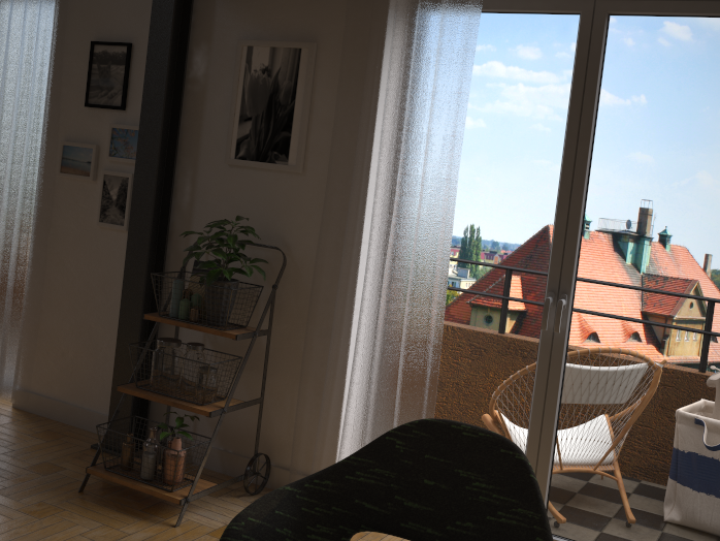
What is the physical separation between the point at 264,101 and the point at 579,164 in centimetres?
142

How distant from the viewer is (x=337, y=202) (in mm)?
3910

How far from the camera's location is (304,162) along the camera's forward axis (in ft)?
13.2

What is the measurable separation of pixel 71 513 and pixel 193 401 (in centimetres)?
63

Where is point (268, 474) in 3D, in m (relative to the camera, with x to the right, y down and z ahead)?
(-0.41, 0.90, 4.13)

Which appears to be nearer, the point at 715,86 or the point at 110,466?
the point at 715,86

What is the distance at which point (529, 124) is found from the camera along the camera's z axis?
3783 mm

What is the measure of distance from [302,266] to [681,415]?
166 cm

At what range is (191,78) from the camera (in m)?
4.30

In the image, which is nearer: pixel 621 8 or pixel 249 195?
pixel 621 8

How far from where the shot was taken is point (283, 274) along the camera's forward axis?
13.4 ft

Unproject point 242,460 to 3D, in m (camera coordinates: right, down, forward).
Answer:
(-0.53, 0.86, 4.22)

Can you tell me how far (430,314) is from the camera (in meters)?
3.76

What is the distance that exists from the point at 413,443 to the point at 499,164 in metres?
1.75

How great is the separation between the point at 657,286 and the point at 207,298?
1832mm

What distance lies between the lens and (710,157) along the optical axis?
347 centimetres

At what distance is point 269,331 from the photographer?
3.99 metres

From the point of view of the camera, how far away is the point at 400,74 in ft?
12.3

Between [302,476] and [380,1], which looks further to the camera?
[302,476]

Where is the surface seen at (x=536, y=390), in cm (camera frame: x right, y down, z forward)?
(73, 49, 381)

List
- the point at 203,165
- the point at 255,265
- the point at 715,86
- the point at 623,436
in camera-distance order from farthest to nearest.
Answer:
the point at 203,165 → the point at 255,265 → the point at 623,436 → the point at 715,86

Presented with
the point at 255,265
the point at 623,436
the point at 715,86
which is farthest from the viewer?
the point at 255,265

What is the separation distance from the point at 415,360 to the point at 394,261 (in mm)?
410
